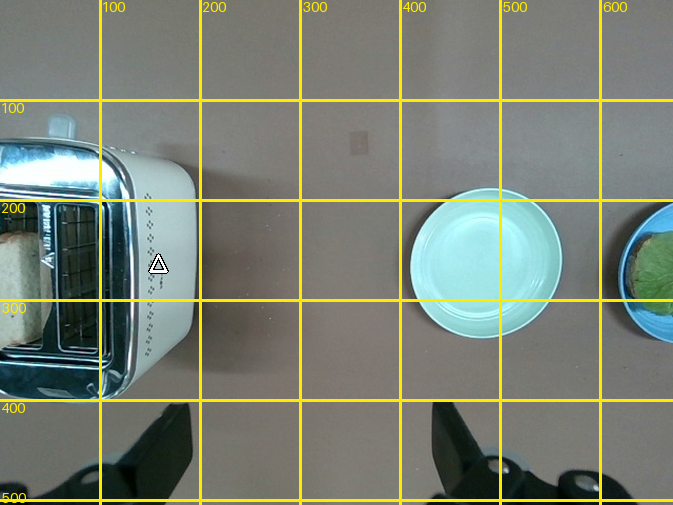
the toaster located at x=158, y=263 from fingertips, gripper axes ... Left 18 centimetres, up 3 centimetres, forward 25 centimetres
